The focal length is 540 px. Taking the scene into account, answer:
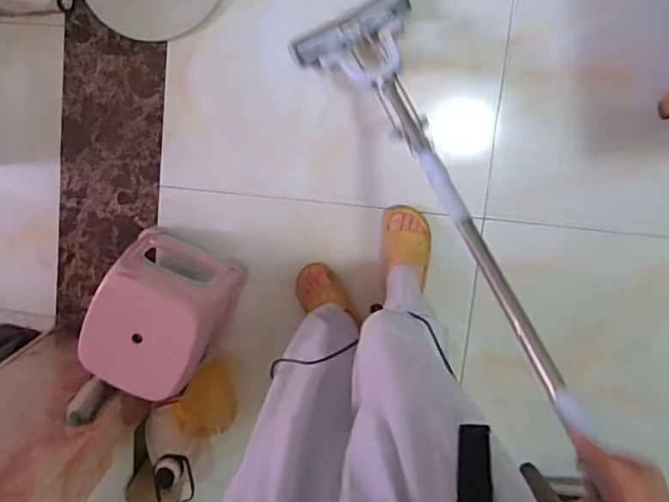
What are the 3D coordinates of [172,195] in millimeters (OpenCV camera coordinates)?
(-424, -145, 1348)

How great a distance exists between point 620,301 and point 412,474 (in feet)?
3.452

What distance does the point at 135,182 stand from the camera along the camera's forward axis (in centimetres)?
133.3

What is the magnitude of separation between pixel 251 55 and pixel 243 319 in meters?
0.668

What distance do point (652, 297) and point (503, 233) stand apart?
37.3cm

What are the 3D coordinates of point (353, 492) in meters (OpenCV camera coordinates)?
(0.014, 0.236, 0.574)

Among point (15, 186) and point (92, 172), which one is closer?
point (92, 172)

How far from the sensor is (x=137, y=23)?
1.227 m

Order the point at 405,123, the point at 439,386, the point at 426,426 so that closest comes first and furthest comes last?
1. the point at 426,426
2. the point at 439,386
3. the point at 405,123

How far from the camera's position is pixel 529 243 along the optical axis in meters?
1.408

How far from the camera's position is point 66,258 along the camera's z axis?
4.551 feet

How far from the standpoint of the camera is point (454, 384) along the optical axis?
0.752 m

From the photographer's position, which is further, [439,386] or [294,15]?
[294,15]

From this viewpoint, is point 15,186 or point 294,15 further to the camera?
point 15,186

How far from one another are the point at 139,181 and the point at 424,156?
76.7 cm

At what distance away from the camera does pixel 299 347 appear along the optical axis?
1.120 m

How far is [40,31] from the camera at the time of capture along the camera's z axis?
4.513 feet

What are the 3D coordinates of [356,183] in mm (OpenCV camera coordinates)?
(48, -167, 1315)

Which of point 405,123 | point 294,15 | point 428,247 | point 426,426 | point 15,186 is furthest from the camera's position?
point 15,186

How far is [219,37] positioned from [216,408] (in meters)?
0.914

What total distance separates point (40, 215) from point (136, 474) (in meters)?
0.813

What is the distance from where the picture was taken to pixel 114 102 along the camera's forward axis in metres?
1.287

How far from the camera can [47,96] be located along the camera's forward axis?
146.9 cm
